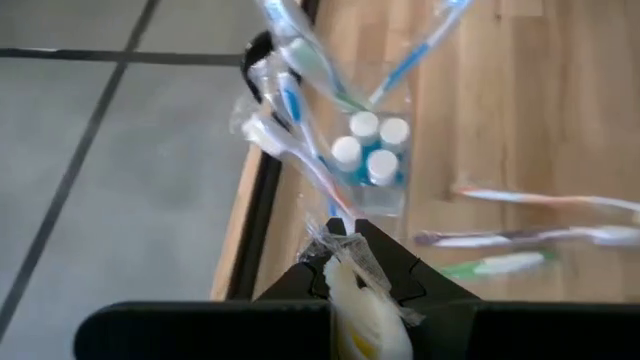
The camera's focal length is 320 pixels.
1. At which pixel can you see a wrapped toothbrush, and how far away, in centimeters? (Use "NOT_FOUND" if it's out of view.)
column 334, row 239, 8.7 centimetres
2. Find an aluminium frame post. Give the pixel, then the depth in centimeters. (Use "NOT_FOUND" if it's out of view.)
NOT_FOUND
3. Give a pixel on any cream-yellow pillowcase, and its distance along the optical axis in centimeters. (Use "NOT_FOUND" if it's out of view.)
NOT_FOUND
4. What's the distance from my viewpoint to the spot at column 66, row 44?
~179.8 centimetres
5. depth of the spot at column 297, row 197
~34.8 centimetres
